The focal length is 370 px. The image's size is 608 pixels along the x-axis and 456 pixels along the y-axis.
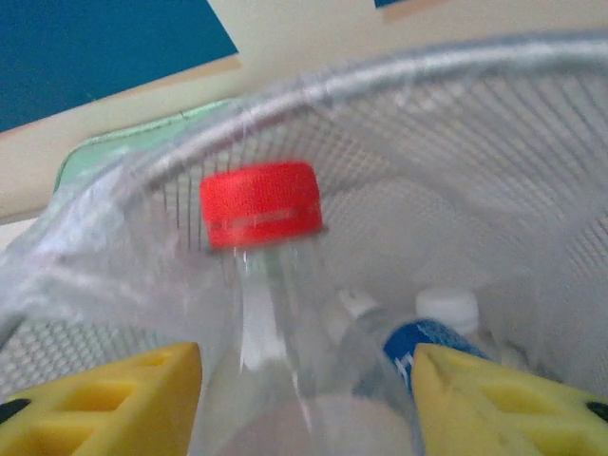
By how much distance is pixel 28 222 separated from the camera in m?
0.55

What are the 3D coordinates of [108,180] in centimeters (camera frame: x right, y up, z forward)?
(-5.0, 1.2, 9.6)

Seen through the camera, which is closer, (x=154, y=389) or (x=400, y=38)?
(x=154, y=389)

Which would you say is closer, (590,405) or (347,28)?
(590,405)

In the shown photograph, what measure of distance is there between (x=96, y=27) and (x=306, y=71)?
182 millimetres

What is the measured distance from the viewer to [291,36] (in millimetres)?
320

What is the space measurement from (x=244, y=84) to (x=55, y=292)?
0.32m

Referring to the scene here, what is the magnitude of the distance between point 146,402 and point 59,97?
41.1 centimetres

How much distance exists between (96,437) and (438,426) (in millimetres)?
65

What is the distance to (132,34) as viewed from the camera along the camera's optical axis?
311 mm

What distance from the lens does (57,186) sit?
410mm

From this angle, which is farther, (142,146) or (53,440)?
(142,146)

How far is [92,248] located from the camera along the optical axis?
0.09m

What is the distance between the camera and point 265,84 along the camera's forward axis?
369 mm

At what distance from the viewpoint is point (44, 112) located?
39.1 centimetres

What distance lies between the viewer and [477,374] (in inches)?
2.90

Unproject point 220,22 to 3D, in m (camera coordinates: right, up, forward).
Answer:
(-0.067, 0.169, 0.305)

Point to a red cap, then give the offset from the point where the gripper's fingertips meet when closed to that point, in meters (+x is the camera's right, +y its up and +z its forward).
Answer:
(262,204), offset (-0.011, 0.039, -0.003)
